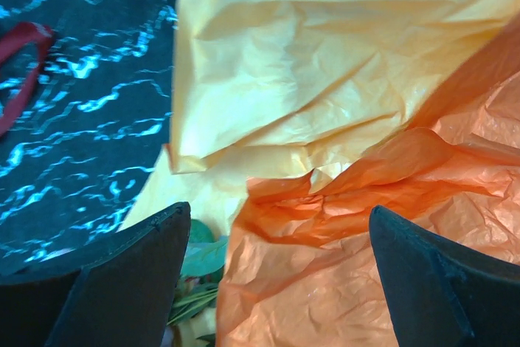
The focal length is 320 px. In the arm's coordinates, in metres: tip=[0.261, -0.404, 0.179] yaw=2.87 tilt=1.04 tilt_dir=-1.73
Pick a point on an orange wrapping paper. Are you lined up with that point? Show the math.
Orange wrapping paper: pixel (479, 173)
Spot straight below the gripper: (308, 215)
Error right in the image ≈ 0.140 m
Error up in the image ≈ 0.034 m
Image right, in the arm's axes = (cos(yaw), sin(yaw)) = (cos(2.87), sin(2.87)) = (-0.963, 0.268)
Image up, in the arm's axes = (-sin(yaw), cos(yaw)) = (-0.268, -0.963)
Move = error right × image right + error up × image up = 0.140 × (-0.963, 0.268) + 0.034 × (-0.268, -0.963) = (-0.144, 0.005) m
New position = tip + move = (0.261, -0.404) + (-0.144, 0.005) = (0.117, -0.399) m
Length of the move = √((-0.144)² + 0.005²) = 0.144 m
Lined up (within 0.02 m)? 0.144 ≥ 0.02, so no
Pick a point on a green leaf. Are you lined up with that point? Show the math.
Green leaf: pixel (203, 262)
Spot straight below the gripper: (308, 215)
Error right in the image ≈ -0.102 m
Error up in the image ≈ -0.043 m
Image right, in the arm's axes = (cos(yaw), sin(yaw)) = (cos(2.87), sin(2.87)) = (-0.963, 0.268)
Image up, in the arm's axes = (-sin(yaw), cos(yaw)) = (-0.268, -0.963)
Move = error right × image right + error up × image up = -0.102 × (-0.963, 0.268) + (-0.043) × (-0.268, -0.963) = (0.110, 0.014) m
New position = tip + move = (0.261, -0.404) + (0.110, 0.014) = (0.371, -0.390) m
Length of the move = √(0.110² + 0.014²) = 0.111 m
Lined up (within 0.02 m)? 0.111 ≥ 0.02, so no
